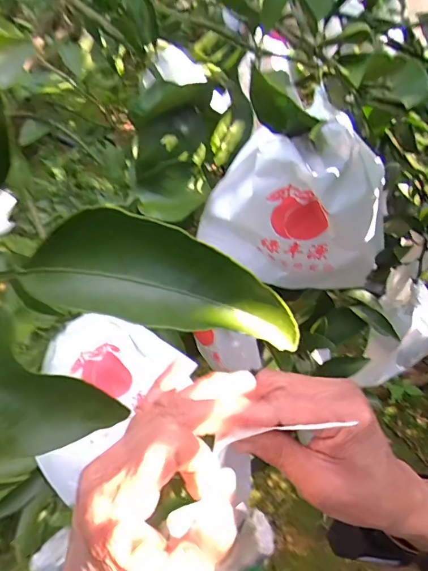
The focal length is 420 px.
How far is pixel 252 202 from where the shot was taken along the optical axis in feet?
1.008

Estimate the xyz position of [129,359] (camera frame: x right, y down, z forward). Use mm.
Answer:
(-75, 66, 372)

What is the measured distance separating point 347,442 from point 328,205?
153mm

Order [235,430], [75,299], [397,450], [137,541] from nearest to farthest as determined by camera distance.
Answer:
[137,541] < [235,430] < [75,299] < [397,450]

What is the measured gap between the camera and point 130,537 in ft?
0.566

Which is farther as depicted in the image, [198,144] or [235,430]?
[198,144]

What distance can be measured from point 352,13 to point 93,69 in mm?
266

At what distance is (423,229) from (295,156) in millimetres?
201

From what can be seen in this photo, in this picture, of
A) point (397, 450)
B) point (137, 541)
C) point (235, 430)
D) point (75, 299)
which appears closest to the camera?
point (137, 541)

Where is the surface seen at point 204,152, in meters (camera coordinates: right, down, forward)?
(-0.009, -0.118, 0.368)

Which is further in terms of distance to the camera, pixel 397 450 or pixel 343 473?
pixel 397 450

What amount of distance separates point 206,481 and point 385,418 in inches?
53.15

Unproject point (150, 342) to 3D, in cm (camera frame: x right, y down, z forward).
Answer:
(-5.9, 5.3, 38.7)

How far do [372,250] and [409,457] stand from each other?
4.041ft

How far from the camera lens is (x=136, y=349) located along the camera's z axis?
0.379 metres

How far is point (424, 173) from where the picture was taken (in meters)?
0.341

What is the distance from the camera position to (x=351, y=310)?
0.392 meters

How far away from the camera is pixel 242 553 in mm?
435

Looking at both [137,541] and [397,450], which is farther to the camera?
[397,450]

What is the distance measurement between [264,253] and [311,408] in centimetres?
15.1

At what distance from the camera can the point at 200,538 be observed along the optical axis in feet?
0.601

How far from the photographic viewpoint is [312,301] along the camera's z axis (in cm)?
40.5

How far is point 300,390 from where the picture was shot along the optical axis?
0.251 meters
